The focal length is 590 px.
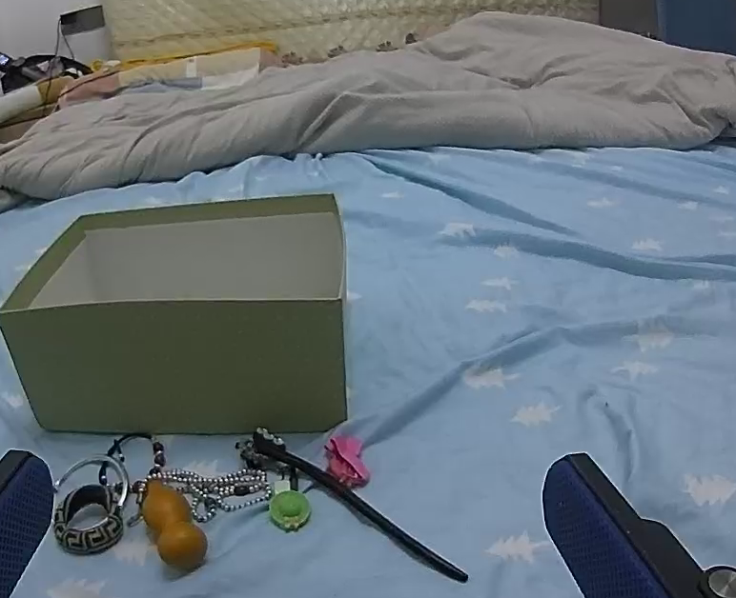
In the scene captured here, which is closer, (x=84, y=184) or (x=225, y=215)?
(x=225, y=215)

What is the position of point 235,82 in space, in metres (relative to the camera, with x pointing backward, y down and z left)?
(-1.538, -0.609, 0.362)

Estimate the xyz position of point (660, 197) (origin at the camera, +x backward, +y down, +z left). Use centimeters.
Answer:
(-74.0, -13.7, -41.1)

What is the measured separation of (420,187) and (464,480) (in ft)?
1.684

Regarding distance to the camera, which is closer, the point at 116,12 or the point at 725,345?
the point at 725,345

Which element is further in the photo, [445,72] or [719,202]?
[445,72]

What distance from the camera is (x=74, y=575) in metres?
0.288

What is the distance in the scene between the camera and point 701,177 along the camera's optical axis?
78.7 centimetres

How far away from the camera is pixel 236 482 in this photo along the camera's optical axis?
357mm

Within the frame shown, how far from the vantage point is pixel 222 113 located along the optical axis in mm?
942

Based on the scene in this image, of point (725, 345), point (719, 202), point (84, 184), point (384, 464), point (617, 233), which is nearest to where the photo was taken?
point (384, 464)

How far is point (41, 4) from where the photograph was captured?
68.15 inches

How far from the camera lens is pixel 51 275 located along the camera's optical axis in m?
0.435

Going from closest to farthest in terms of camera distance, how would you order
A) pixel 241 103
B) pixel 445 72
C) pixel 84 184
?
pixel 84 184 < pixel 241 103 < pixel 445 72

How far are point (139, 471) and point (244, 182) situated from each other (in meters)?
0.529

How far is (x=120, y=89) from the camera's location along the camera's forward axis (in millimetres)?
1535

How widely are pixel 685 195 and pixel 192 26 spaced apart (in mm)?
1672

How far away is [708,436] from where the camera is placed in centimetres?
36.0

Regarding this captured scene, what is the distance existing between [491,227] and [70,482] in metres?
0.491

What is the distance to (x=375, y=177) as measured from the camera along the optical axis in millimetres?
816

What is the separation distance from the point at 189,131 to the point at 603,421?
776mm

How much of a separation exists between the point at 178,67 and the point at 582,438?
5.219 feet

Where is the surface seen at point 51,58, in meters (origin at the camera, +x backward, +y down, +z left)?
(-1.812, -0.899, 1.145)
